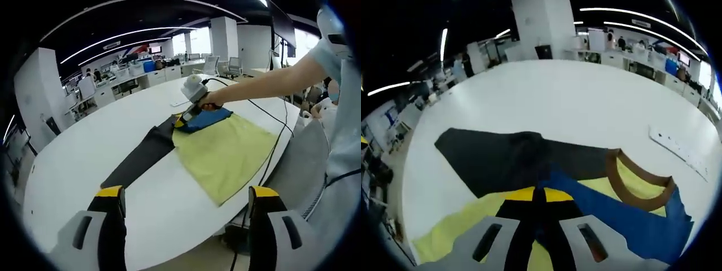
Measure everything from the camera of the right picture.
Input: At what distance from the camera does the point at 508,147 appear?
Output: Roughly 21.5 cm from the viewpoint.
Input: At what distance from the camera does the point at 561,52 appear?
Output: Roughly 208.9 cm from the viewpoint.
Input: At what distance from the camera does the blue sleeve at 615,218 appear?
Output: Roughly 9.5 cm from the viewpoint.
Input: At what distance from the camera does the point at 617,178 appear?
Output: Roughly 13.1 cm from the viewpoint.
Input: At what distance from the camera does the point at 460,59 appear?
Output: Roughly 359.6 cm from the viewpoint.
Input: At what distance from the camera does the point at 481,160 appear?
Output: Roughly 20.2 cm from the viewpoint.
Input: How far does the point at 499,234 lie from the point of view of this shot?
Output: Estimated at 4.6 cm.
